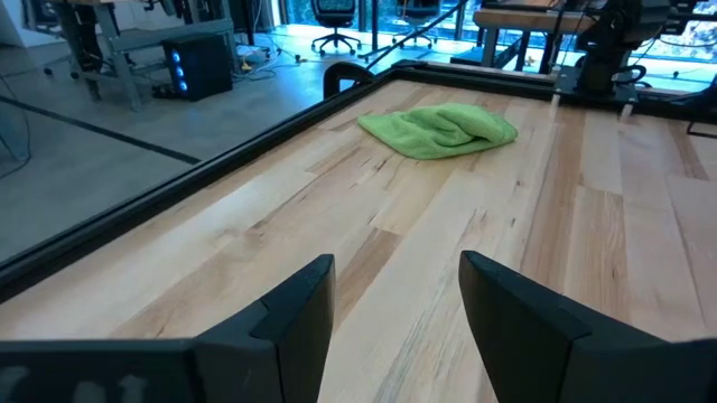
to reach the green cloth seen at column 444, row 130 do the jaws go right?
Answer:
yes
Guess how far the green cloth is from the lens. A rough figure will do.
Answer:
approximately 447 mm
